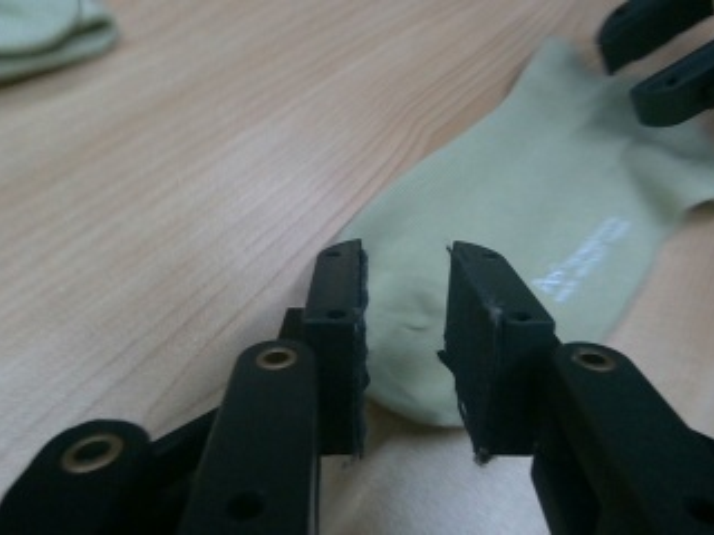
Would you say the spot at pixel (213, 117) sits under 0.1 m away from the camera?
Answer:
no
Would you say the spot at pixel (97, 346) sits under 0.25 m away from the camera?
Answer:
yes
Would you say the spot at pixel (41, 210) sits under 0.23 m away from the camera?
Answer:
yes
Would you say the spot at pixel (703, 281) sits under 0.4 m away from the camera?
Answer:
yes
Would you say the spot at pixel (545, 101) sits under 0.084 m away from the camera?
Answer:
no
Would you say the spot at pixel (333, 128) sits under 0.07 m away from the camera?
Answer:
no
